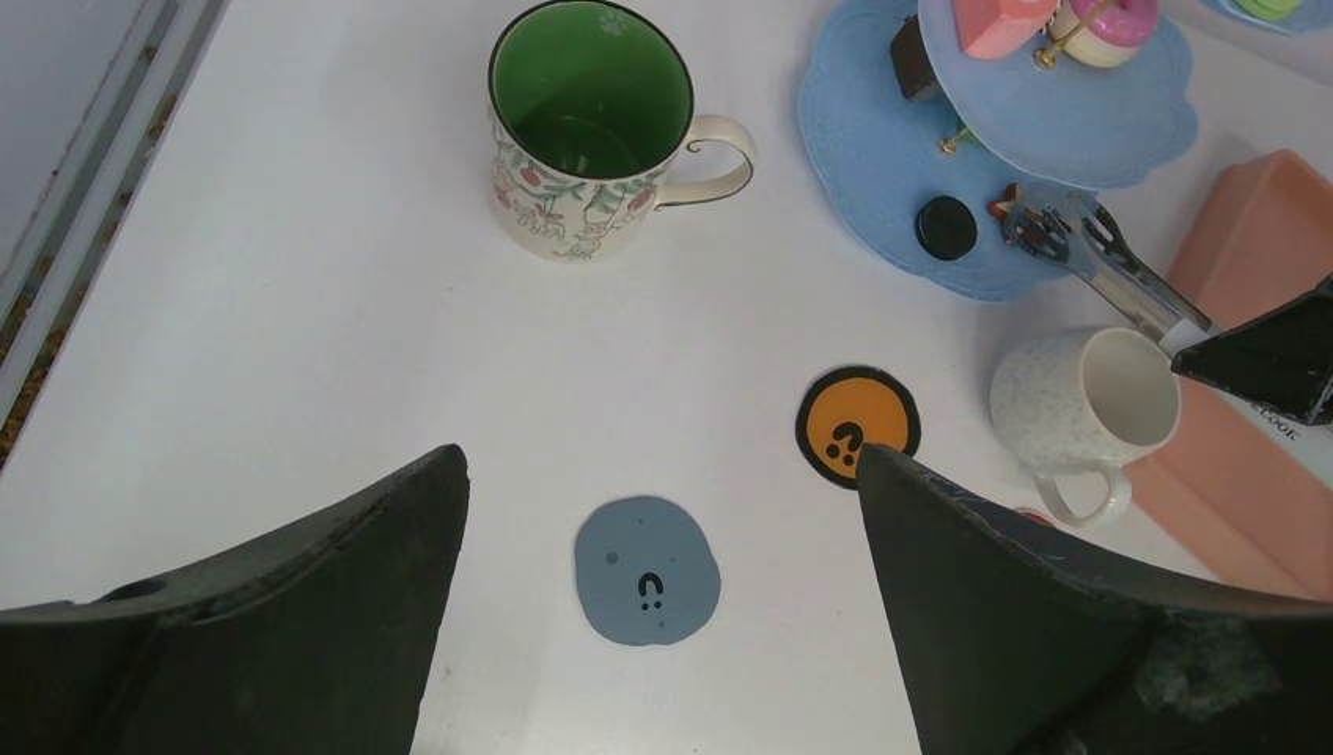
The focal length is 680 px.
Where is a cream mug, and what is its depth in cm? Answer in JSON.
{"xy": [1071, 433], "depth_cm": 40.5}
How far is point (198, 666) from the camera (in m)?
0.06
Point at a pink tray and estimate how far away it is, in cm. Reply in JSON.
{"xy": [1237, 502], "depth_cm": 49.5}
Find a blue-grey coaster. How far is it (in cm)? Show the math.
Position in the image: (645, 567)
Edges: (642, 497), (651, 643)
Size in pixels = √((651 - 642)² + (643 - 497)²) = 146 px
Physical size ≈ 8.3 cm
Depth = focal length · physical size / size in pixels = 680 · 8.3 / 146 = 38.7 cm
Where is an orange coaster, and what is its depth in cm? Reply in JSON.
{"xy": [859, 408], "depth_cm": 44.9}
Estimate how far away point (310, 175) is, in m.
0.39
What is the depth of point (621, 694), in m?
0.38
